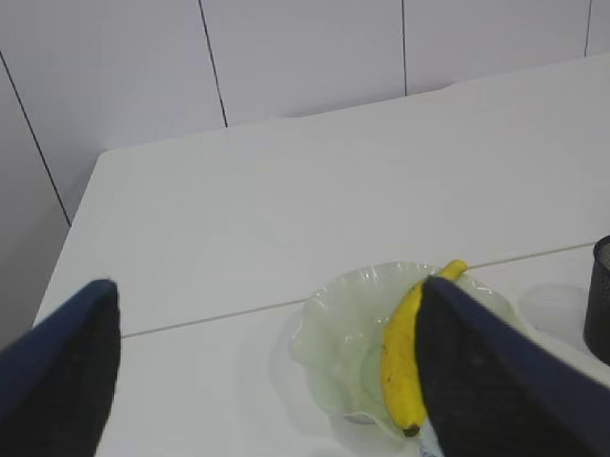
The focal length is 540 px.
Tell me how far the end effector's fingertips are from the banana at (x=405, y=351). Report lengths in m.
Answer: about 0.43 metres
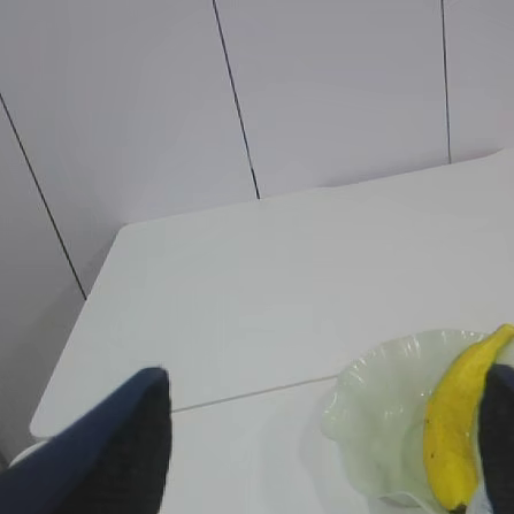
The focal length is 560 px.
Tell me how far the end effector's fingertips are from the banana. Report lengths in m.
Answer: about 0.39 metres
